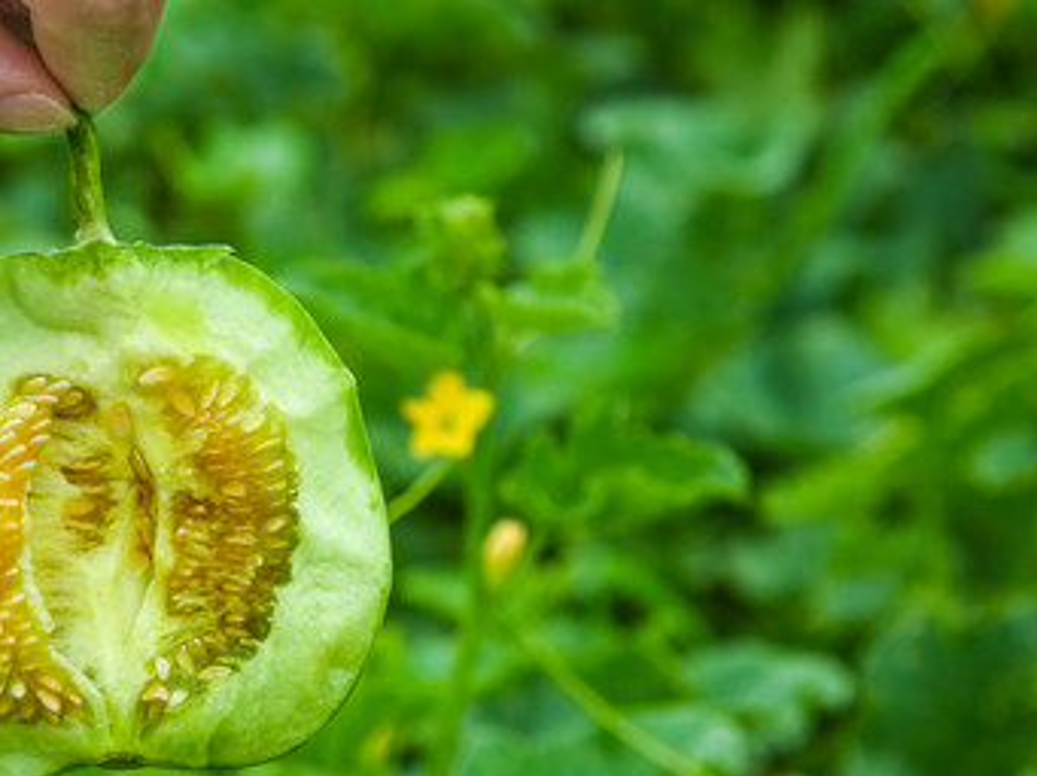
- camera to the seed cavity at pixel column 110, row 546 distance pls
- about 62.3 cm
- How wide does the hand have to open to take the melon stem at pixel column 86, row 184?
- about 0.6 cm
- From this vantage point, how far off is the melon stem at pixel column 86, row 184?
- about 57.1 cm
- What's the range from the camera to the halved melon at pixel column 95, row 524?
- about 62.4 cm
